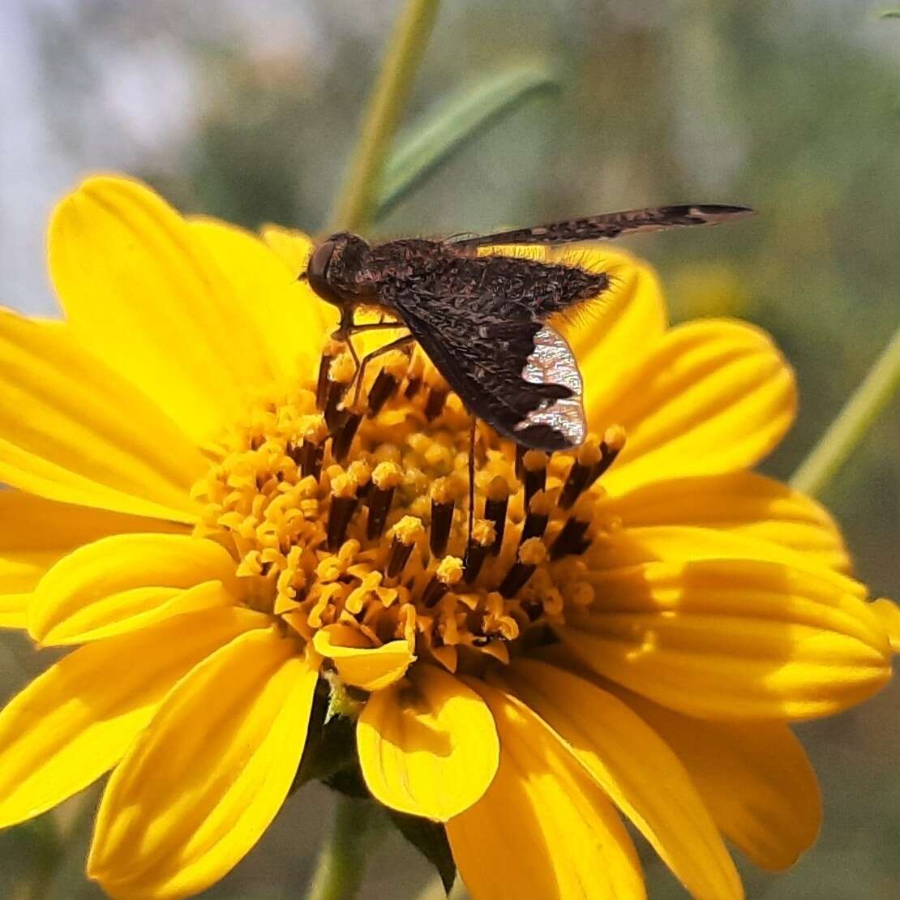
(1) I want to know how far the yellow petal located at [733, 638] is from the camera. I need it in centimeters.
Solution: 5.2cm
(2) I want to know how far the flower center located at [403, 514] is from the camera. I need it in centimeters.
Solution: 5.3cm
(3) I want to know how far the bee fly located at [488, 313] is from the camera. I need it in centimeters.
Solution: 5.0cm
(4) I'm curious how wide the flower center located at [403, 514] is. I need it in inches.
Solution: 0.4in
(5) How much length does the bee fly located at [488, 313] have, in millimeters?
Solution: 13mm
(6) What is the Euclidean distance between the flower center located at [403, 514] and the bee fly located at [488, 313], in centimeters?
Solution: 0.7cm
